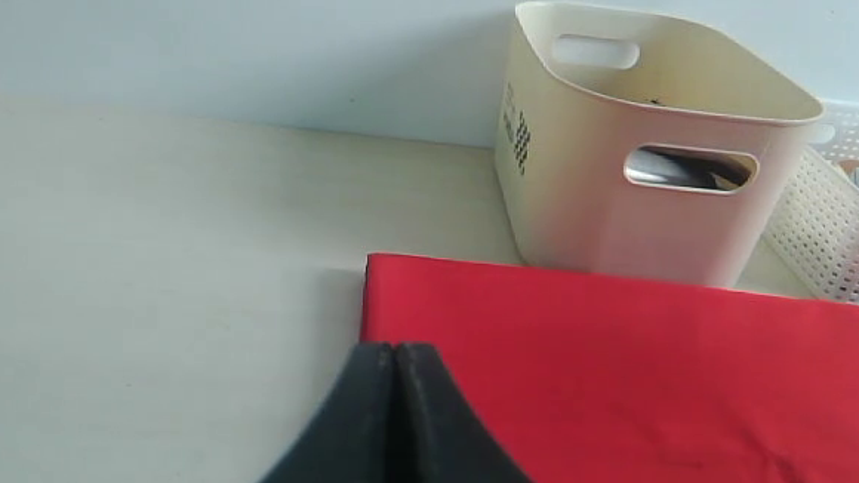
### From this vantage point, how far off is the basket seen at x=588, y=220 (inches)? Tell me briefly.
From the viewpoint of this photo, the basket seen at x=588, y=220 is 18.6 inches away.

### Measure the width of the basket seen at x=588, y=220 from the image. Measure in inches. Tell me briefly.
The real-world width of the basket seen at x=588, y=220 is close to 8.8 inches.

